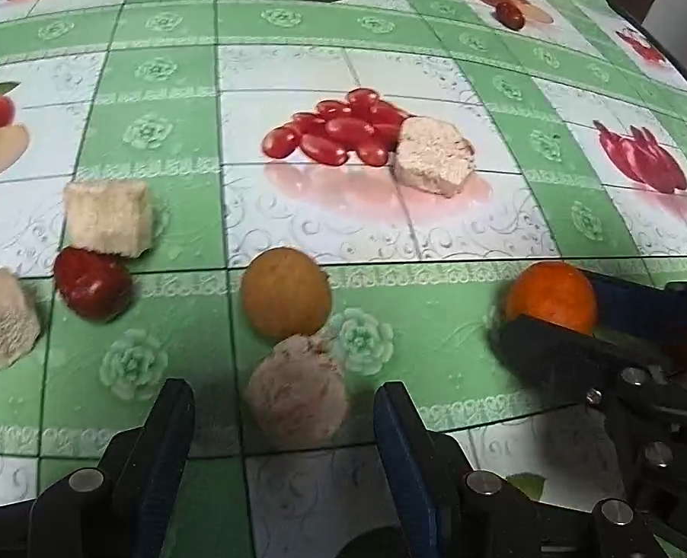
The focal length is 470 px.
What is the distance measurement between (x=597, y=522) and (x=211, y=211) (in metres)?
0.149

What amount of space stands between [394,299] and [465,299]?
0.091 ft

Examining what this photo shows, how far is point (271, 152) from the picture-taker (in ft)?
0.599

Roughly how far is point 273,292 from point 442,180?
90 millimetres

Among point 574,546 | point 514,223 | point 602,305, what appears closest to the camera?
point 574,546

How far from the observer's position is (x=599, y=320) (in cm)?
15.7

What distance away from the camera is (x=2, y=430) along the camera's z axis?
0.104m

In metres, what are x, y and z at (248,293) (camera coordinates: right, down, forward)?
(-0.026, 0.004, 0.127)

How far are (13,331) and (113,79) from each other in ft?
0.464

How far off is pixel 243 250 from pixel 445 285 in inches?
2.84

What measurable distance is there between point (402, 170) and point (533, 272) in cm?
6.5

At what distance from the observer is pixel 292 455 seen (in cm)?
12.3

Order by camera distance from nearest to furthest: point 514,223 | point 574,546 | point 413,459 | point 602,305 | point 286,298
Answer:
point 574,546
point 413,459
point 286,298
point 602,305
point 514,223

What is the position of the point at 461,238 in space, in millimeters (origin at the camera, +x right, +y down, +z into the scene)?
(46, -16, 180)

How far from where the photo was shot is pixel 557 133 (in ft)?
0.794

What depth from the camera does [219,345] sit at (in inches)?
5.37

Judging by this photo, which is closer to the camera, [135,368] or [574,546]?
[574,546]

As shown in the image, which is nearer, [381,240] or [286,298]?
[286,298]

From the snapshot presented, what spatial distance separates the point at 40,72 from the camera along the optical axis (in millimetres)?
190

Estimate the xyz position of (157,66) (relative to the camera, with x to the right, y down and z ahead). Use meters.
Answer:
(-0.090, -0.107, 0.204)

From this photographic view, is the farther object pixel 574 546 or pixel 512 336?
pixel 512 336

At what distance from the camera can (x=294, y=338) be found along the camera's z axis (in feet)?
0.406

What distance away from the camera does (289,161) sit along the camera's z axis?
182mm
